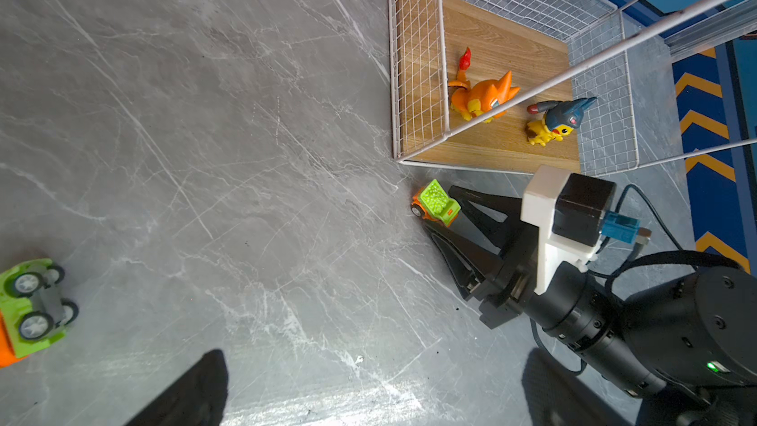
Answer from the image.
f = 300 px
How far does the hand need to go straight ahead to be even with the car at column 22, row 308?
The car at column 22, row 308 lies ahead of the gripper tips, along the gripper axis, by 2.5 inches.

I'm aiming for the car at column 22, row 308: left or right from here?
Relative to the gripper, the car at column 22, row 308 is on the left.

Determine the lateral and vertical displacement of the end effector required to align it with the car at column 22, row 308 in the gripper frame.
To line the gripper up with the car at column 22, row 308 in its own frame, it should move 7.5 inches to the left and 1.5 inches down.

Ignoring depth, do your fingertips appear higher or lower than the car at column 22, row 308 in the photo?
In the photo, the fingertips appear lower than the car at column 22, row 308.

